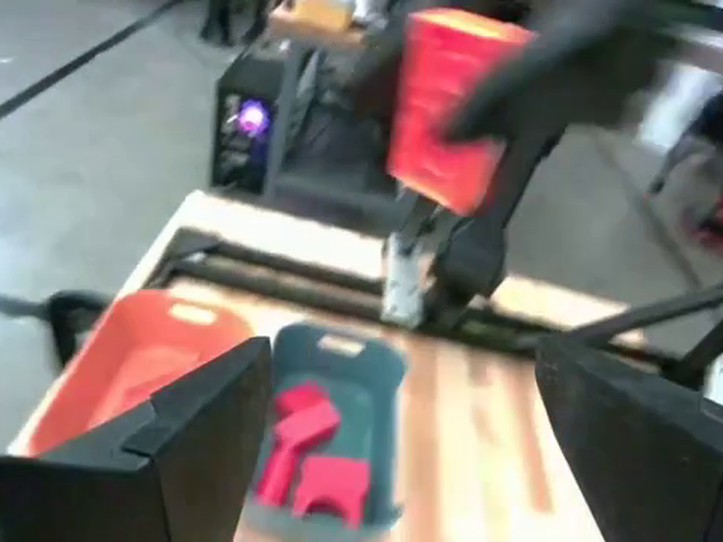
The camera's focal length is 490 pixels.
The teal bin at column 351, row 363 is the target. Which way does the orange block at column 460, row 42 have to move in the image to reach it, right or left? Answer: Left.
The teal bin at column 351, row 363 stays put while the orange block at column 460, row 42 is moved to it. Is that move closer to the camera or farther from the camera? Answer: Farther.
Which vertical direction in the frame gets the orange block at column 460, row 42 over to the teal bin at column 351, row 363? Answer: Down.
